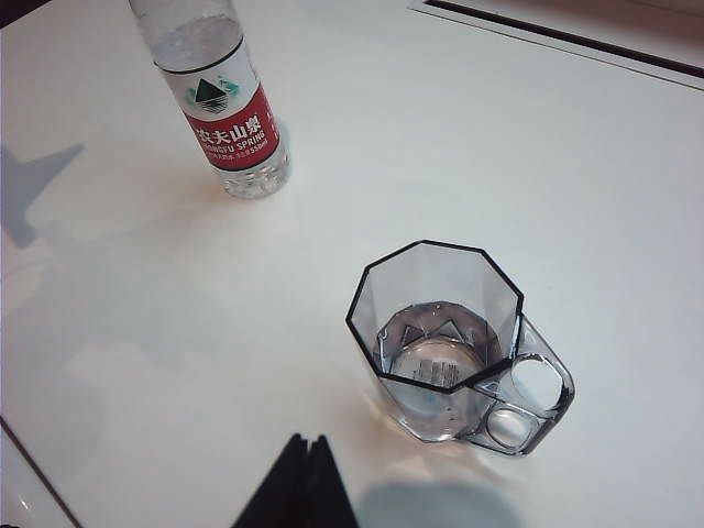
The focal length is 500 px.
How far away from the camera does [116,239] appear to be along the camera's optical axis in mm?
425

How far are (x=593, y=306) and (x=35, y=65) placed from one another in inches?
26.76

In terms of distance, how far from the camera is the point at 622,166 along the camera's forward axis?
39.5 centimetres

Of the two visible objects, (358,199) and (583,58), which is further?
(583,58)

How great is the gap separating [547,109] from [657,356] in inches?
9.41

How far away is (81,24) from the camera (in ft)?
2.179

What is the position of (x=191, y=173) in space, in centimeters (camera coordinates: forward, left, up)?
(46.0, 15.3, 8.2)

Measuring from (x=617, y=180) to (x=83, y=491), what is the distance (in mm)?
427

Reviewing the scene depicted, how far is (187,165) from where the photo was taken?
0.467 meters

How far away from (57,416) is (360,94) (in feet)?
1.223

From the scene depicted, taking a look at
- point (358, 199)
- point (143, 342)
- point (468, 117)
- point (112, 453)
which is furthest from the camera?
point (468, 117)

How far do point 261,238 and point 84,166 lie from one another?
217mm

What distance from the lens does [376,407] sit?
31.0 centimetres

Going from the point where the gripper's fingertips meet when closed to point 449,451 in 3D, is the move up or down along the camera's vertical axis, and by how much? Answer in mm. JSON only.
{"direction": "down", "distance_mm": 72}

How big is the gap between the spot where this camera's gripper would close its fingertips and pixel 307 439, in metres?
0.222

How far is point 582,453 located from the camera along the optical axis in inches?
10.99

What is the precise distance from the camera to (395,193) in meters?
0.412

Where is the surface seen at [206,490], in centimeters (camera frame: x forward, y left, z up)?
(29.6, 8.9, -13.4)

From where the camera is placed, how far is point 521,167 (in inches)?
16.12

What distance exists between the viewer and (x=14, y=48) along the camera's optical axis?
65.4cm

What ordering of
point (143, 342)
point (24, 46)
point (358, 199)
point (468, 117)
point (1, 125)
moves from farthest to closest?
point (24, 46) → point (1, 125) → point (468, 117) → point (358, 199) → point (143, 342)

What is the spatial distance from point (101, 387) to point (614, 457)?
324 mm

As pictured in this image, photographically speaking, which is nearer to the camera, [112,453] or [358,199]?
[112,453]

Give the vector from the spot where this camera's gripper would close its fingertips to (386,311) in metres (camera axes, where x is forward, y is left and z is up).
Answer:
(0.182, -0.025, 0.010)

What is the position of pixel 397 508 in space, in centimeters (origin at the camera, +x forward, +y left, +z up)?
(27.6, -2.2, -13.5)

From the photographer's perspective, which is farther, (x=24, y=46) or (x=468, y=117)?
(x=24, y=46)

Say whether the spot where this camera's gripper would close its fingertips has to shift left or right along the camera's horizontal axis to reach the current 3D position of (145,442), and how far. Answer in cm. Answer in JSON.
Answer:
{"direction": "left", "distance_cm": 12.5}
